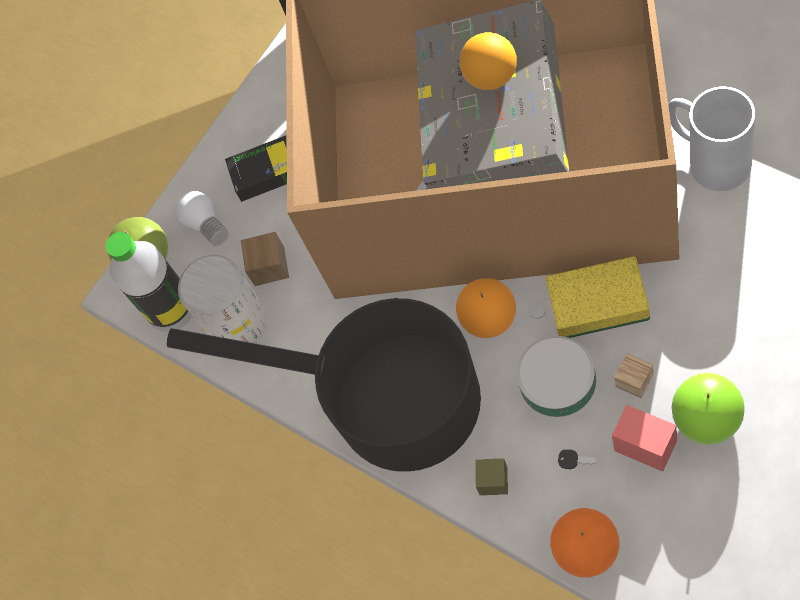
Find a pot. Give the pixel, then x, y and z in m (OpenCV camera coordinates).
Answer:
[380, 380], at (-0.022, 0.091, 1.654)

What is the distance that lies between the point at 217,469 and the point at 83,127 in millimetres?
728

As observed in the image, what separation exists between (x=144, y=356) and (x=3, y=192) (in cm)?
45.0

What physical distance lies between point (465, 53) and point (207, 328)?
1.390 ft

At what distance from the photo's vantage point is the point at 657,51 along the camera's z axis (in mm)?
1512

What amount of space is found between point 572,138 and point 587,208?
227mm

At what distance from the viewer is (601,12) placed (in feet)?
5.616

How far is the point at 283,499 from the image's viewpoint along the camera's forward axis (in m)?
2.291

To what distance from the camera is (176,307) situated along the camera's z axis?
1.697 m

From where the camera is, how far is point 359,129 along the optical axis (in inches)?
70.80

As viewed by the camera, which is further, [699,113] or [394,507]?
[394,507]

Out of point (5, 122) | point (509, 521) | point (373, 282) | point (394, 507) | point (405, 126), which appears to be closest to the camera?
point (509, 521)

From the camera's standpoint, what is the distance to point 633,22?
5.684 feet

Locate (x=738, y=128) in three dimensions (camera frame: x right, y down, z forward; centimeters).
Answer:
(38.6, -19.5, 166.2)

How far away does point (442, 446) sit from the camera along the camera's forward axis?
156.7 cm

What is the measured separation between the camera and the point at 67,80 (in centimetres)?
271.0

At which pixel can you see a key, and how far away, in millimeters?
[573,459], 1574 millimeters

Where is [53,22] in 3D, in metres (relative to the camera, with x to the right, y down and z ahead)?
(-0.659, -0.528, 2.773)

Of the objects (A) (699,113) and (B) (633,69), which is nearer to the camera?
(A) (699,113)
